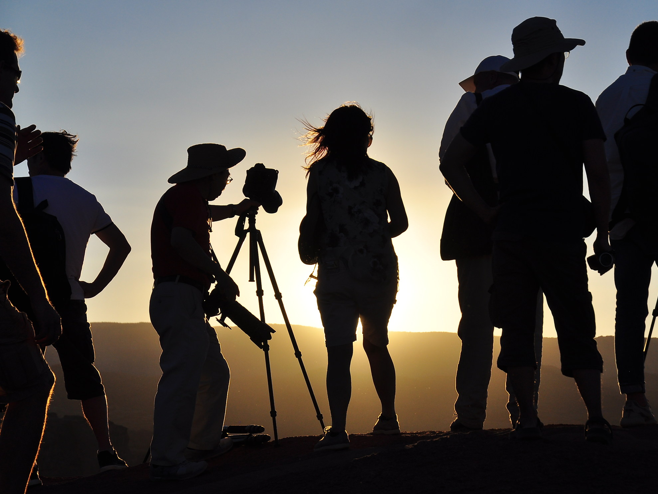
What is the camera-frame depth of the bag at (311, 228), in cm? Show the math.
Edges: (316, 192), (306, 264)
Physical span parallel to the image plane ~ 34.1 cm
Span in the image = sqrt((316 - 306)**2 + (264 - 192)**2) = 73 px
Focal length ~ 2140 px
Depth = focal length * physical span / span in the image = 2140 * 34.1 / 73 = 999.6 cm
